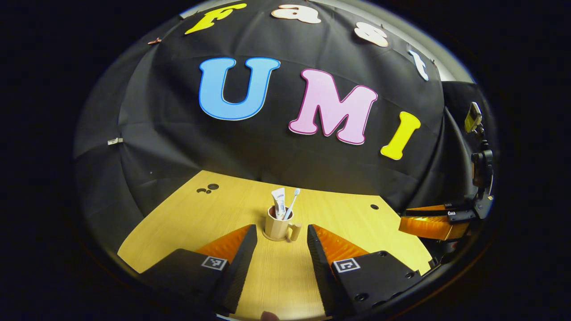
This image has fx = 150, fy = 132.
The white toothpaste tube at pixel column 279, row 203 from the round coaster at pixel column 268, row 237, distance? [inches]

The 3D distance between the white toothpaste tube at pixel column 279, row 203 and the round coaster at pixel column 268, row 237 comes to 5.7 inches.

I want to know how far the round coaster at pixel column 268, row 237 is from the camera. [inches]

Along the camera's viewing axis, the round coaster at pixel column 268, row 237 is 15.2 inches out.

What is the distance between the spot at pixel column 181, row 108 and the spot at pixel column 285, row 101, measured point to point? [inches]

The estimated distance from the spot at pixel column 285, row 101 to the spot at pixel column 181, row 108 is 18.2 inches.

